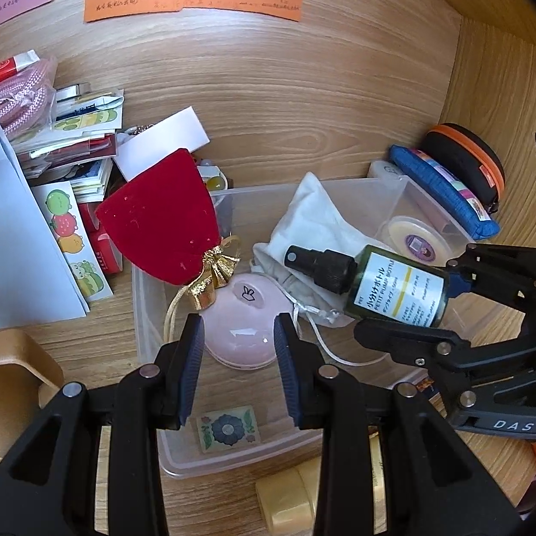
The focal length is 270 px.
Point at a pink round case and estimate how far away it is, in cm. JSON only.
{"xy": [245, 325], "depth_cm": 14.9}
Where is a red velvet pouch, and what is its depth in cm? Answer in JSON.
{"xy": [163, 218], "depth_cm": 13.7}
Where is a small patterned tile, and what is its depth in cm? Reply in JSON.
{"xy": [229, 426], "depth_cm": 12.9}
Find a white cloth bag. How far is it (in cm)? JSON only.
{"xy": [314, 231], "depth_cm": 16.1}
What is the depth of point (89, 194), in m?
0.149
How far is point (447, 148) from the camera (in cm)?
28.2
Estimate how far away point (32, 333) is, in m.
0.166
